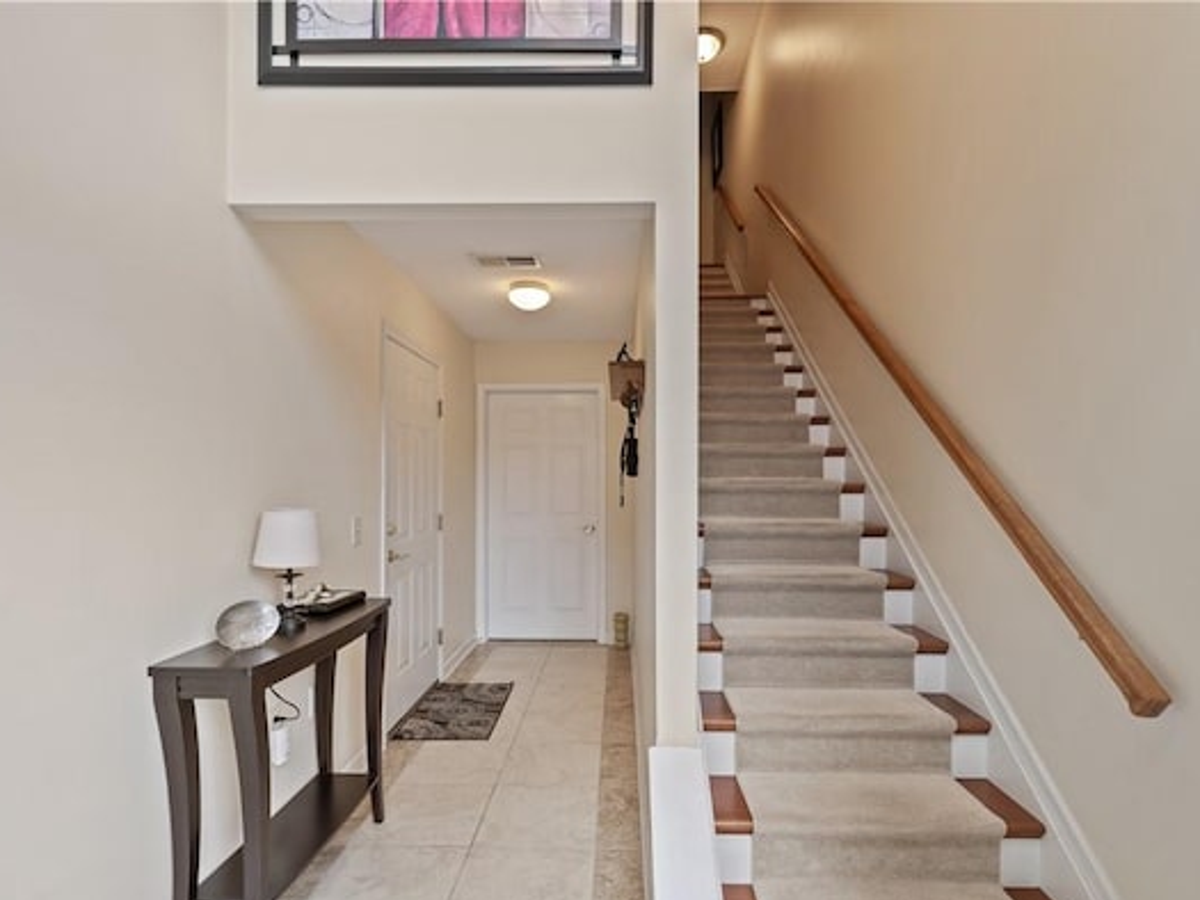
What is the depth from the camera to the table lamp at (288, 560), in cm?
215.4
